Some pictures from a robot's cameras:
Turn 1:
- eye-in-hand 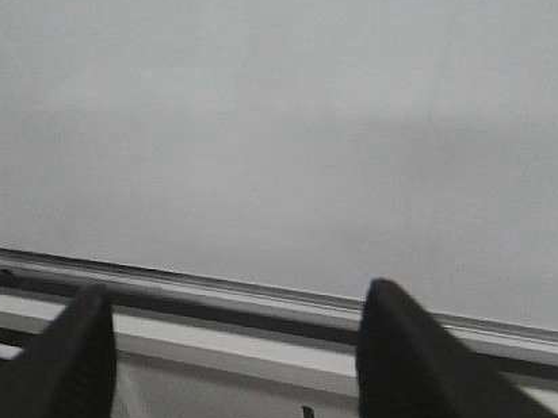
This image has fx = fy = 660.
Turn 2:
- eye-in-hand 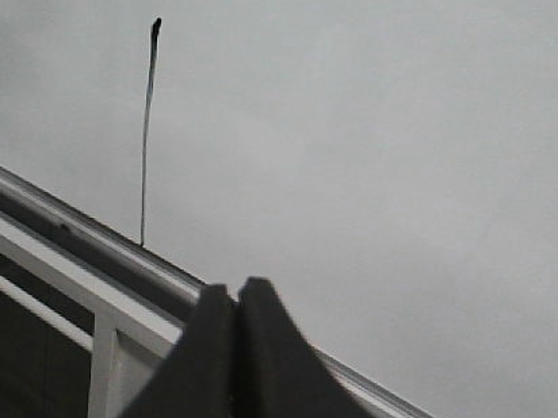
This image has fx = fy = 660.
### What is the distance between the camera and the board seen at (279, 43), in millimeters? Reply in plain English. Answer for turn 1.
The board seen at (279, 43) lies at roughly 258 mm from the camera.

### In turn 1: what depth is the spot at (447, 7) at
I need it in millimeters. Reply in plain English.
Measured from the camera, the spot at (447, 7) is 230 mm away.

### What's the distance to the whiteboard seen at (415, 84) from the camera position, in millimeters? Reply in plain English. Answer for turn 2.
The photo places the whiteboard seen at (415, 84) at a depth of 292 mm.

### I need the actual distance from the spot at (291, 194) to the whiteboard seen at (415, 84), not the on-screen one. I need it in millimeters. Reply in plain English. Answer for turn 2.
The whiteboard seen at (415, 84) lies at a distance from the spot at (291, 194) of about 91 mm.

